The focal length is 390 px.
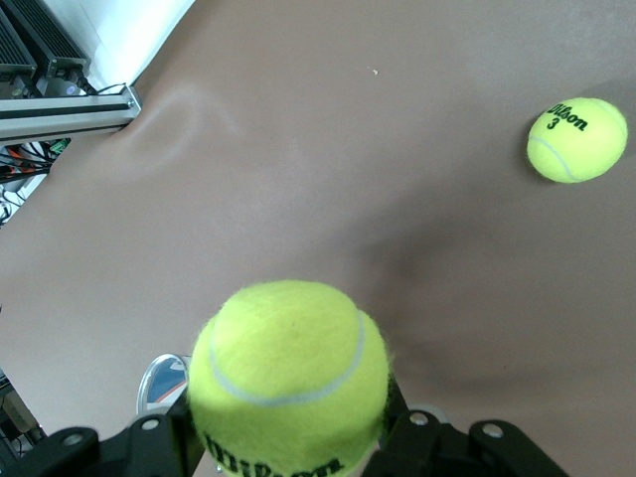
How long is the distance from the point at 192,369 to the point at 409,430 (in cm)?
7.1

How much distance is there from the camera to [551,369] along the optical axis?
42.4 cm

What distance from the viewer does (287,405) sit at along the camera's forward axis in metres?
0.108

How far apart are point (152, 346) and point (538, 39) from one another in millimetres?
800

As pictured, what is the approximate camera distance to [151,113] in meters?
0.563

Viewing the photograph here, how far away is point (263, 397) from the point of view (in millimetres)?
109

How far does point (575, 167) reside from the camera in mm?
300

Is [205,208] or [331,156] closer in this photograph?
[331,156]

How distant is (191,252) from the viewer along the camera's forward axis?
0.628 metres

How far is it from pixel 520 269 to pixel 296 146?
0.949 ft

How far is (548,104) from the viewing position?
1.123 feet

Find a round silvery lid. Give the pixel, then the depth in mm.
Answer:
(161, 383), 229 mm

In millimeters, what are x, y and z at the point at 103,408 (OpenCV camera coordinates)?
(-568, 443, 999)

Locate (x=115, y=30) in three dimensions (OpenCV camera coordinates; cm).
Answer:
(-29.3, -30.0, 54.5)

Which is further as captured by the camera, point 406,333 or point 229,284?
point 229,284

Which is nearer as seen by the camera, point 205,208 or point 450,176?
point 450,176

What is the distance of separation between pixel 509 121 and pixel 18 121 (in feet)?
1.740

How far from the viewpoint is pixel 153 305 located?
0.729 metres

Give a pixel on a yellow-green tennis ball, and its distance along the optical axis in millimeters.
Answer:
[288,368], 113 millimeters
